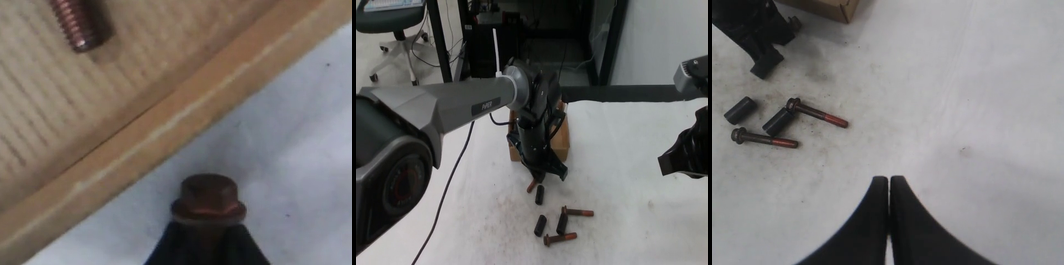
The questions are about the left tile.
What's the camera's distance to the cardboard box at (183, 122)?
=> 3.0 inches
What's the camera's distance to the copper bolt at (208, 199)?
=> 4.2 inches
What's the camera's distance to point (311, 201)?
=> 4.7 inches
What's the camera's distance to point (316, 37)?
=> 2.9 inches
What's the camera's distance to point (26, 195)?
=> 4.6 inches
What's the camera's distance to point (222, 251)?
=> 4.1 inches
